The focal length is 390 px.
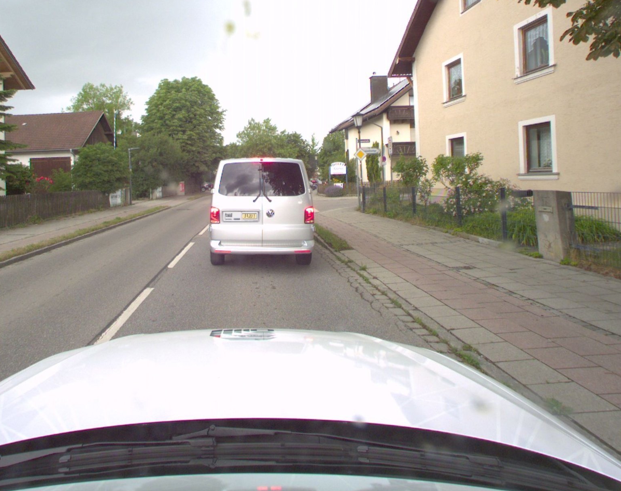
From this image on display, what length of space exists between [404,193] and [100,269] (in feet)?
38.3

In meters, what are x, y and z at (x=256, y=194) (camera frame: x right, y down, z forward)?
(-0.92, -0.84, 6.48)

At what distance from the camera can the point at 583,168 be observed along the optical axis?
1077cm

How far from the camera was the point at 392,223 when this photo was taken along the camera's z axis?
41.6 feet

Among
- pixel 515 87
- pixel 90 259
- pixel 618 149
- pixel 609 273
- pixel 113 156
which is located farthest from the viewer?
pixel 113 156

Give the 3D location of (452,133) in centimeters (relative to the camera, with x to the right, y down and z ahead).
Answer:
(519, -423, 1558)

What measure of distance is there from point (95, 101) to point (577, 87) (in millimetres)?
41951

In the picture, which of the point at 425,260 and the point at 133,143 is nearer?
the point at 425,260

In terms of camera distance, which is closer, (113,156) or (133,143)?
(113,156)

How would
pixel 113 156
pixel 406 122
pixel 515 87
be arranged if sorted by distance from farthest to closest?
pixel 406 122
pixel 113 156
pixel 515 87

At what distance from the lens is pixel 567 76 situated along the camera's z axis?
10.7 metres

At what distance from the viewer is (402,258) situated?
777 centimetres

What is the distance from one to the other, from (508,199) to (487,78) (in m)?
5.30

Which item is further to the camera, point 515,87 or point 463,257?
point 515,87

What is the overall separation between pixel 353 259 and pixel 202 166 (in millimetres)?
39130

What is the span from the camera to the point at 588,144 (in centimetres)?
1051

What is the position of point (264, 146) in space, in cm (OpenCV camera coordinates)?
(-924, -1908, 7499)

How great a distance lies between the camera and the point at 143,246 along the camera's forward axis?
896 centimetres

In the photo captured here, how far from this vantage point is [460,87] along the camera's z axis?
607 inches

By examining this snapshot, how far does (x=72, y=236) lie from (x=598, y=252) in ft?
36.5

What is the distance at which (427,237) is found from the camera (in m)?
10.1

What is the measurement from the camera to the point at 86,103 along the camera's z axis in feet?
125

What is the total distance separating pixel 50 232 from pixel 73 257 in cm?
445
